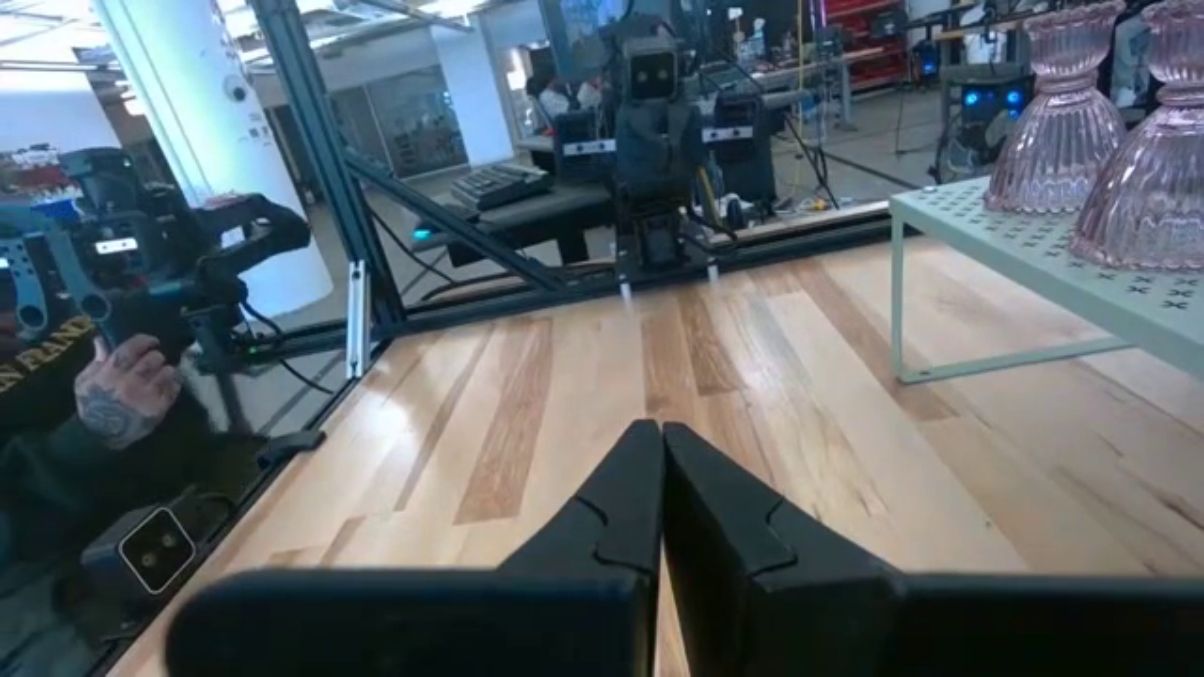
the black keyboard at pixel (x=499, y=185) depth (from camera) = 1.178 m
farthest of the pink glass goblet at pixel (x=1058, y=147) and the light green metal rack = The pink glass goblet
